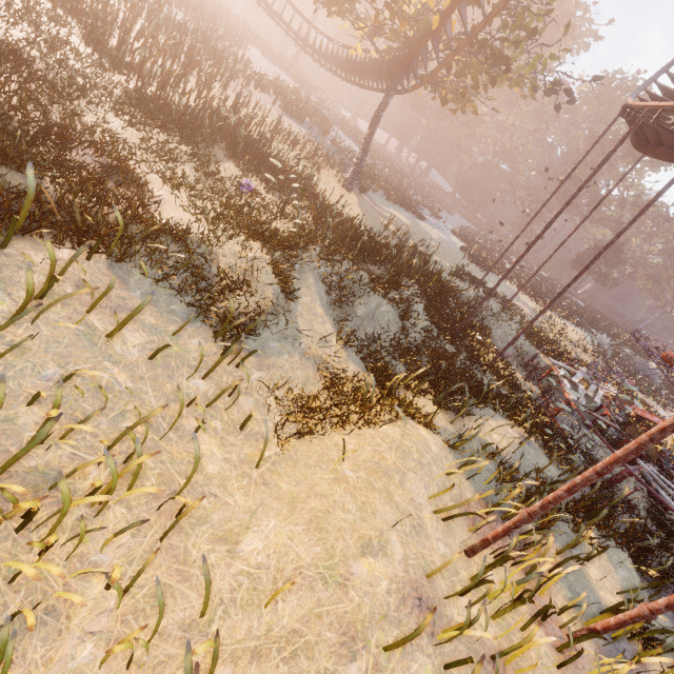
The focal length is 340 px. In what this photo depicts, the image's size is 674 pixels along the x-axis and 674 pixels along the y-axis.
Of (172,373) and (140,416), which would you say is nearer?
(140,416)

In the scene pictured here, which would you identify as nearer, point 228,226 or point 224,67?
point 228,226

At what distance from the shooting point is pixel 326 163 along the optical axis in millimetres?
22391

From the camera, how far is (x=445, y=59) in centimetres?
1605

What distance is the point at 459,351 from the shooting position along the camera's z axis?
46.6 feet

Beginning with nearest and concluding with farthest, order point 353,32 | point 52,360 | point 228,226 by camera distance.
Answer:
1. point 52,360
2. point 228,226
3. point 353,32

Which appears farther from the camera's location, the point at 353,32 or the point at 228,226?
the point at 353,32

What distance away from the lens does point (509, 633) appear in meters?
5.20

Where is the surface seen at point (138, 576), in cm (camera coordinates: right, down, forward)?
(-203, 245, 345)

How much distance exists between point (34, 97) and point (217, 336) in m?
7.19

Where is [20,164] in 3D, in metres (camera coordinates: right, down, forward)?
(-5.62, -3.06, 5.98)

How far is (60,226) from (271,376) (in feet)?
15.2

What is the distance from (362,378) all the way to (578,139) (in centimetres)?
8759

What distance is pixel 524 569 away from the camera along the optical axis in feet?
23.0

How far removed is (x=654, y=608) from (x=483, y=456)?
14.9 ft

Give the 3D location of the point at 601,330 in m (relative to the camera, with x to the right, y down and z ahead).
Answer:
(27.41, -0.71, 34.88)

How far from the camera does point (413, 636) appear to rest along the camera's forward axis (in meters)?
3.73

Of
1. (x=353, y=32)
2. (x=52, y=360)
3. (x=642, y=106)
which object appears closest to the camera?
(x=52, y=360)

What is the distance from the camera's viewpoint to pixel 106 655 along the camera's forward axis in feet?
9.77

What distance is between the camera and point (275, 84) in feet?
95.7

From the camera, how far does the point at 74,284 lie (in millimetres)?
5375

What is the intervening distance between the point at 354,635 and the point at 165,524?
2682 millimetres

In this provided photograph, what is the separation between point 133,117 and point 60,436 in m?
10.5
